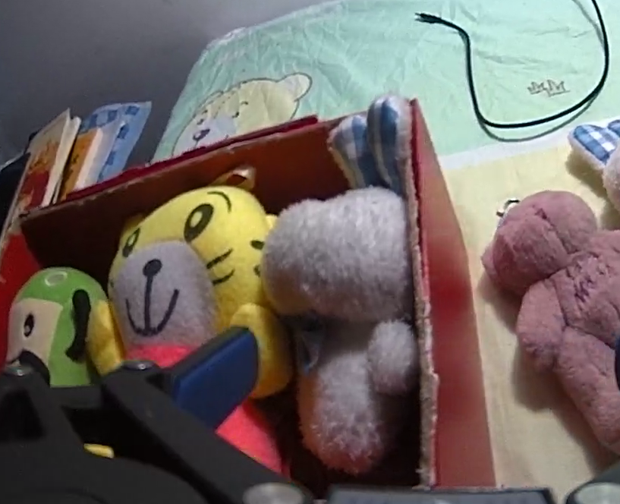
If you measured straight from the grey-white bunny at (349, 300) to the green toy at (53, 322) with a ruler, what would you get? Use a full sentence.
As the crow flies, the grey-white bunny at (349, 300) to the green toy at (53, 322) is 19.6 centimetres.
Distance of the spot at pixel (118, 299) from the lens? Use a full sentence.
The spot at pixel (118, 299) lies at roughly 29.2 centimetres from the camera.
What distance separates the yellow tiger at (190, 247) from the pink plush bear at (607, 307)? Use a full sentence.
The straight-line distance between the yellow tiger at (190, 247) and the pink plush bear at (607, 307) is 20.9 centimetres.
need distance the spot at pixel (283, 445) to the spot at pixel (558, 164)
Use a full sentence.
The straight-line distance between the spot at pixel (283, 445) and the spot at pixel (558, 164) is 26.6 centimetres.
what depth is the spot at pixel (209, 70) at
Use a full sentence.
The camera is separated from the spot at pixel (209, 70) by 66.3 centimetres.
Give the depth of the green toy at (53, 322) relative to the camera. Use a full sentence.
The scene depth at the green toy at (53, 322) is 31.2 centimetres.
